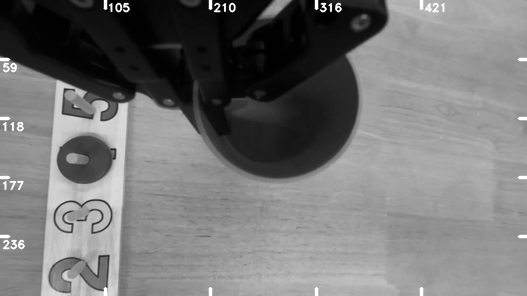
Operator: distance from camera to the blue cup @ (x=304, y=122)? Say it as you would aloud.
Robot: Twenty centimetres
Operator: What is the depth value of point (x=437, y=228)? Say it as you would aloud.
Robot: Thirty-five centimetres
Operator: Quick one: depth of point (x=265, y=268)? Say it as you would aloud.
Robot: Twenty-nine centimetres
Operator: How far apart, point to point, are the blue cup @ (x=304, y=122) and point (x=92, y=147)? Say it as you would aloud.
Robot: Seventeen centimetres
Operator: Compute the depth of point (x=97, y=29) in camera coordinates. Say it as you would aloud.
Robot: Eight centimetres
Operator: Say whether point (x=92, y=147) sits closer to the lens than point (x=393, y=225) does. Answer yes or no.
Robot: Yes
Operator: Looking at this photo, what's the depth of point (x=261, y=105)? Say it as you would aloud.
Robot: Twenty-one centimetres
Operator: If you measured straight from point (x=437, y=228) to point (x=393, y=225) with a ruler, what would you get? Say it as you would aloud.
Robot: Six centimetres
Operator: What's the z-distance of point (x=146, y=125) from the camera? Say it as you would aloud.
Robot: Twenty-seven centimetres
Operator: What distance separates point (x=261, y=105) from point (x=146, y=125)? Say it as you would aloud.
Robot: Twelve centimetres
